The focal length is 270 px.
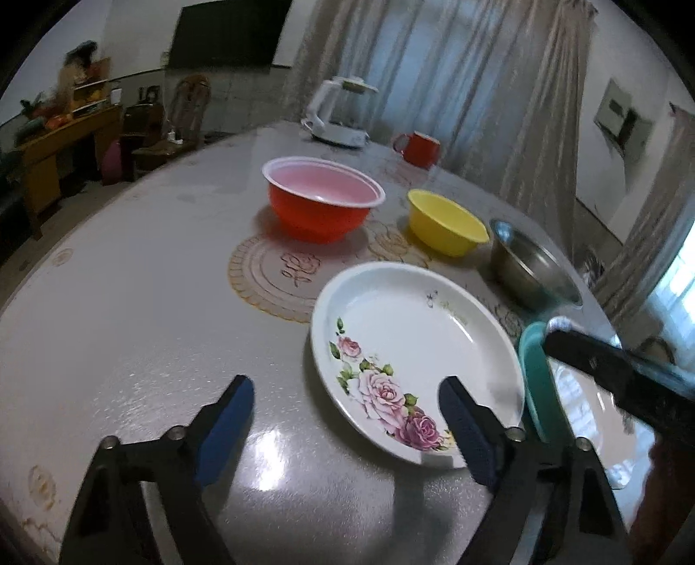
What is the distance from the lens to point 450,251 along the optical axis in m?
0.281

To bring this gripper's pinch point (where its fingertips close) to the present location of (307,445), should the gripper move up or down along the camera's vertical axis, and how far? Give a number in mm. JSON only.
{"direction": "down", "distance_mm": 38}

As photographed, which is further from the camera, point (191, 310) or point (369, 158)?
point (369, 158)

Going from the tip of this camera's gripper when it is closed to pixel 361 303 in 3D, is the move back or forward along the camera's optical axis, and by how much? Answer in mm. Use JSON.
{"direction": "forward", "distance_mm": 58}

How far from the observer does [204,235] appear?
0.683 feet

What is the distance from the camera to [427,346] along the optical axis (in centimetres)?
18.4

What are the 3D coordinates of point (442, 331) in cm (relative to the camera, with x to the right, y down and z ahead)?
(7.5, 2.2, 19.6)

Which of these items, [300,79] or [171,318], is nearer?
[171,318]

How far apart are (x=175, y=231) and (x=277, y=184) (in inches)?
4.15

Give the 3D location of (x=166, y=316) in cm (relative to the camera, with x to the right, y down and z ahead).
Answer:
(-11.6, 0.8, 14.5)

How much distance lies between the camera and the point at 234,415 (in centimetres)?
8.5

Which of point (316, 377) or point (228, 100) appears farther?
point (228, 100)

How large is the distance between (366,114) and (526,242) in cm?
159.5

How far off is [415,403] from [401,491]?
55mm

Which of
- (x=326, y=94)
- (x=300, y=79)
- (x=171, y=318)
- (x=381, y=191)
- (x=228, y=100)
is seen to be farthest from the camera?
(x=228, y=100)

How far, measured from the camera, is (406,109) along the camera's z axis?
1374mm

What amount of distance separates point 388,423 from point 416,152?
669 millimetres

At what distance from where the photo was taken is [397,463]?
0.125m

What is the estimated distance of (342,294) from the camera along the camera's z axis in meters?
0.174

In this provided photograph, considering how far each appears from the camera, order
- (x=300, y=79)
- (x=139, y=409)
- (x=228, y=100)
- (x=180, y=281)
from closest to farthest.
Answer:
(x=139, y=409), (x=180, y=281), (x=300, y=79), (x=228, y=100)

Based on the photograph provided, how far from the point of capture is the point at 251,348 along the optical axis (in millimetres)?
151

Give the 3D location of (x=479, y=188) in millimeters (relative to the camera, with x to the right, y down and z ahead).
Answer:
(429, -367, 725)

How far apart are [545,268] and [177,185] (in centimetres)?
52.6

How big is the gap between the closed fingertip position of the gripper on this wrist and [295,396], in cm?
3.3

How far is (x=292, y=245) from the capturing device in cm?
23.1

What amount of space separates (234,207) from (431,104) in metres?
1.743

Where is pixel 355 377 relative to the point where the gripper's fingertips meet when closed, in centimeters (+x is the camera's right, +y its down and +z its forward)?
(0.6, 0.8, 2.1)
